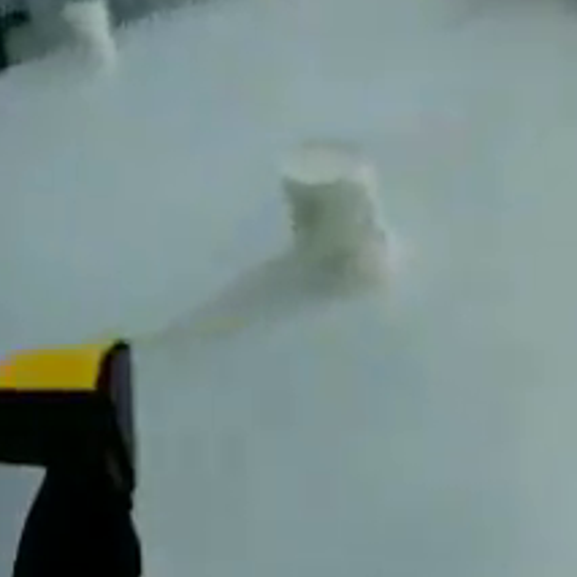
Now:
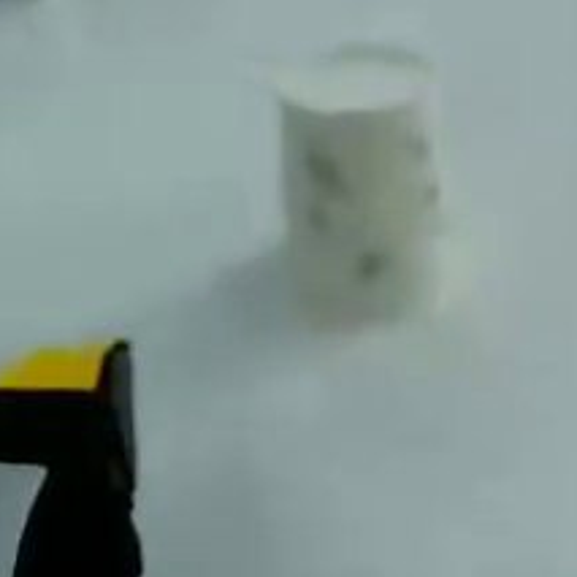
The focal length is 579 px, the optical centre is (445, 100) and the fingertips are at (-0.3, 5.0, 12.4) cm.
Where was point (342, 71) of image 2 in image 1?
[319, 158]
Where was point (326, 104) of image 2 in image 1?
[308, 178]
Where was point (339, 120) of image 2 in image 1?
[315, 188]
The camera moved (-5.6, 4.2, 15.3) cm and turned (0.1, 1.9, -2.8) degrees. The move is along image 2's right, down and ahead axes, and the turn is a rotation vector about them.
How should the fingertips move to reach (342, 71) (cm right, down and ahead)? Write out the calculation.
Match in image 1: (319, 158)
Lens distortion: small
Without the rotation = (319, 158) rotated by (-0.1, -1.9, 2.8) degrees = (296, 153)
Shift in y = 153 - 71 = 82 px
Pixels from centre = 153 - 100 = 53 px
Depth = (focal length · move down - pixels from centre · move ahead) / shift = (579 · 4.2 - 53 · 15.3) / 82 = (2431.8 - 810.9) / 82 = 1620.9 / 82 = 19.8 cm
Right of the camera = (x - centre x) · depth / focal length = (342 - 445) · 19.8 / 579 = -3.5 cm
Down from the camera = (y - centre y) · depth / focal length = (71 - 100) · 19.8 / 579 = -1.0 cm
From the fingertips = (right, down, depth) - fingertips = (-3.5, -1.0, 19.8) - (-0.3, 5.0, 12.4) = (-3.2, -6.0, 7.4) cm
Between the fingers? no
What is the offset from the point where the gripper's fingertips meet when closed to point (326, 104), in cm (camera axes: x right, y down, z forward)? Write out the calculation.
Match in image 1: (308, 178)
Lens distortion: too large to triangulate
Estimated depth ≈ 17.1 cm
Right of the camera = (x - centre x) · depth / focal length = (326 - 445) · 17.1 / 579 = -3.5 cm
Down from the camera = (y - centre y) · depth / focal length = (104 - 100) · 17.1 / 579 = 0.1 cm
From the fingertips = (right, down, depth) - fingertips = (-3.5, 0.1, 17.1) - (-0.3, 5.0, 12.4) = (-3.2, -4.9, 4.7) cm
Between the fingers? no
